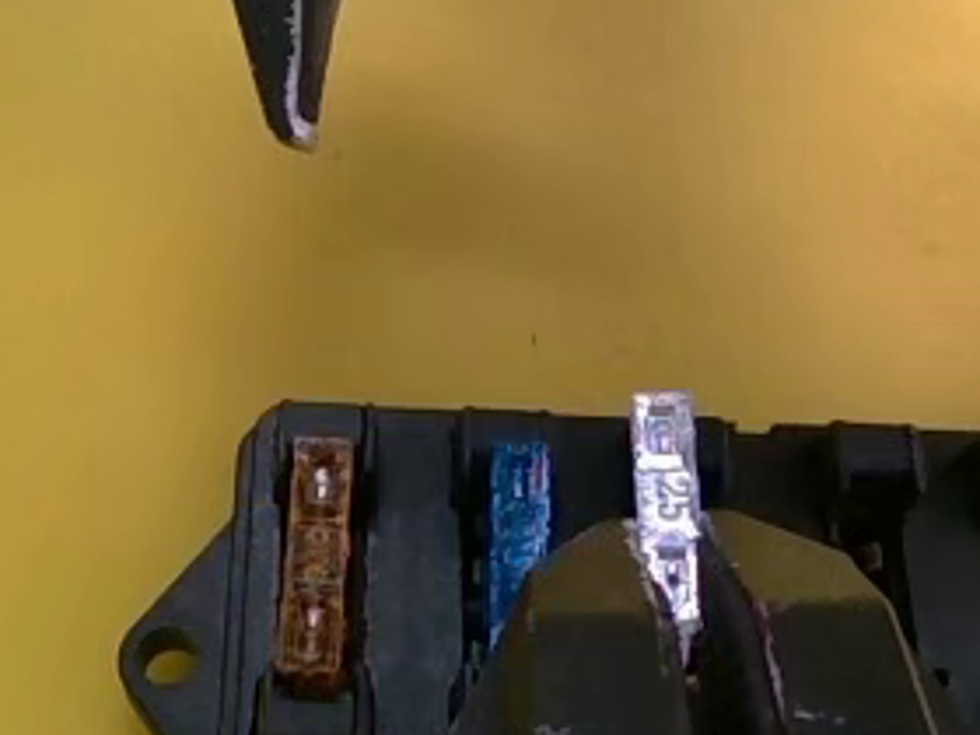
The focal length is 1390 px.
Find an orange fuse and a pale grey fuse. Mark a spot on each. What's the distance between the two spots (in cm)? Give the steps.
Orange fuse: pixel (316, 593), depth ≈ 11.4 cm
Pale grey fuse: pixel (656, 474), depth ≈ 10.5 cm
Gap in the image plane ≈ 2.9 cm
Depth gap = 11.4 − 10.5 = 0.9 cm
Straight-line distance = √(gap in the image plane² + depth gap²) = √(2.9² + 0.9²) = 3.0 cm
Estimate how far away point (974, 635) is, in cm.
12.7
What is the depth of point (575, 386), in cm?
15.1
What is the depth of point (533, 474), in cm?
12.3
